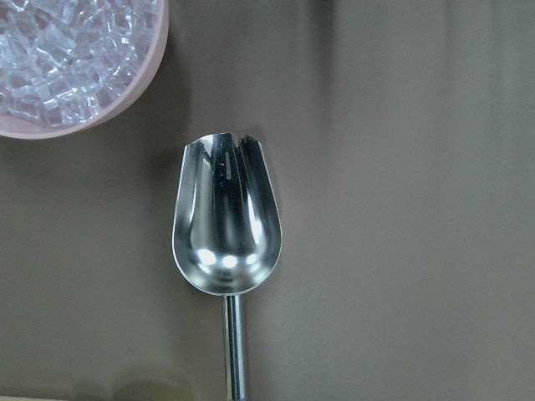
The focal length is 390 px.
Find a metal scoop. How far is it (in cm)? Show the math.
Pixel: (227, 236)
Edges: (177, 262), (272, 270)
Size in the image = sqrt((272 - 177)^2 + (270 - 262)^2) = 95 px
Real size: about 8.3 cm
Distance = focal length * real size / size in the image = 390 * 8.3 / 95 = 34.1 cm
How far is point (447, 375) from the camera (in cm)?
38.7
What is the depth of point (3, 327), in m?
0.395
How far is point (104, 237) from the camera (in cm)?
38.3
